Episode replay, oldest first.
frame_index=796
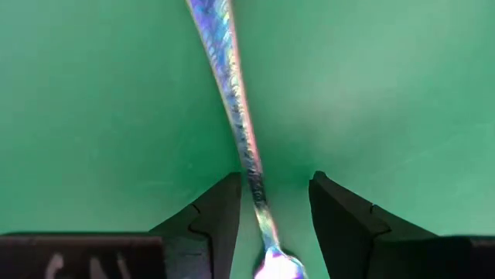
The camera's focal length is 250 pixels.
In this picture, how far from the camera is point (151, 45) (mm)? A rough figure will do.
97 millimetres from the camera.

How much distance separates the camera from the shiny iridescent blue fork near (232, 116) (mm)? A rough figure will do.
Estimated at 101 millimetres.

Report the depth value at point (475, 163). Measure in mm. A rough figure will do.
It's 122 millimetres away.

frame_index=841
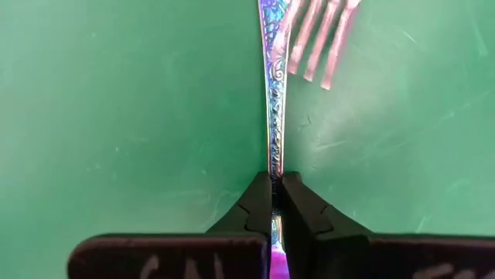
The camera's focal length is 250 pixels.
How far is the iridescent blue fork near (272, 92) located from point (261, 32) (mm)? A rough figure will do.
About 20 millimetres, straight-line.

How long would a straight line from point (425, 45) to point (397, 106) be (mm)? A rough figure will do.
The distance is about 22 millimetres.

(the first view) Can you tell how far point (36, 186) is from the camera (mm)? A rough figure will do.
I'd estimate 99 millimetres.

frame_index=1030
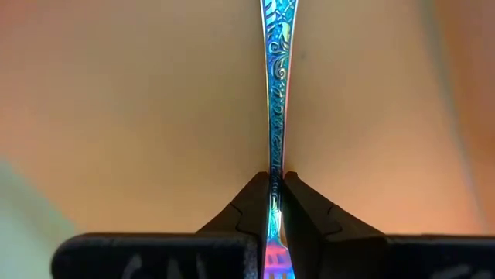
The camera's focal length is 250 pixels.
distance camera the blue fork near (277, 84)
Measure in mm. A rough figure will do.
The depth is 91 millimetres.

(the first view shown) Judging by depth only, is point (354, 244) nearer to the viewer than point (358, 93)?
yes

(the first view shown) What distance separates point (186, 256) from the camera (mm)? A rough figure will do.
It's roughly 46 millimetres from the lens.

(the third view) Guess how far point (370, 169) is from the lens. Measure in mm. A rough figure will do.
Maybe 107 millimetres.

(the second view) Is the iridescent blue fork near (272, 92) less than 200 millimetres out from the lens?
yes

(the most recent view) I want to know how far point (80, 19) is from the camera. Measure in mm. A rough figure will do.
The camera is 84 millimetres from point (80, 19).

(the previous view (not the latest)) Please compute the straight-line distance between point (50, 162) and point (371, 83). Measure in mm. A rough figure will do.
It comes to 117 millimetres.

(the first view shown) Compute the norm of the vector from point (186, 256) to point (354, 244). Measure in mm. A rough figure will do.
approx 44 millimetres

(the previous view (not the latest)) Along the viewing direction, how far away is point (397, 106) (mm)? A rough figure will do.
Depth: 90 millimetres.

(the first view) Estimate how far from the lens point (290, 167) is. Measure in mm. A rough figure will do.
111 millimetres.

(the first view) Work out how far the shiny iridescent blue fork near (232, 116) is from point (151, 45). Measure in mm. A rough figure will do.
I'd say 42 millimetres.

